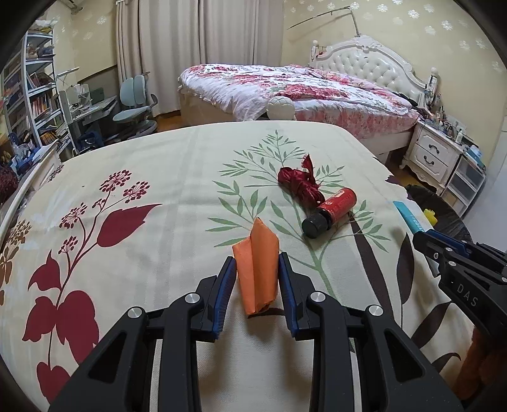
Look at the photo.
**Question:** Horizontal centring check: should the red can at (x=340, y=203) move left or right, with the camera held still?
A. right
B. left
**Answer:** B

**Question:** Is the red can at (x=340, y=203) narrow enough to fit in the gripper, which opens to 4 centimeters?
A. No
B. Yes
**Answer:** B

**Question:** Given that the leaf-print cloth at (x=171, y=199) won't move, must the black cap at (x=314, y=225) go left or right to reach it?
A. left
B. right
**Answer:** A

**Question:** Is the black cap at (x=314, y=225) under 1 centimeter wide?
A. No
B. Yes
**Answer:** A

